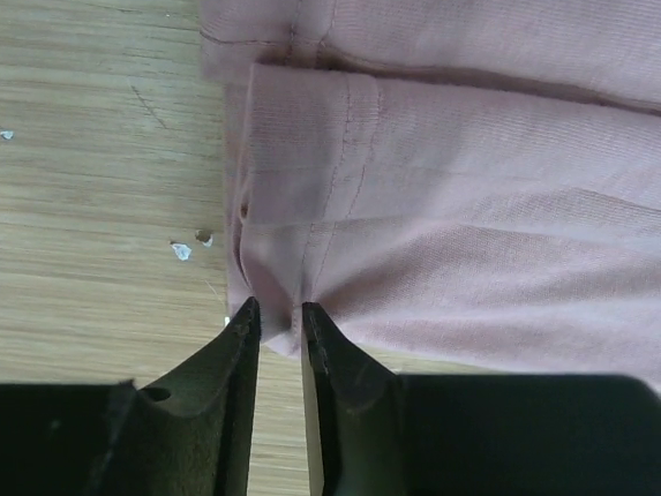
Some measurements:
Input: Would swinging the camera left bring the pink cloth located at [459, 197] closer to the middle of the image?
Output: no
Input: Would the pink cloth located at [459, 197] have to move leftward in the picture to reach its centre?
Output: yes
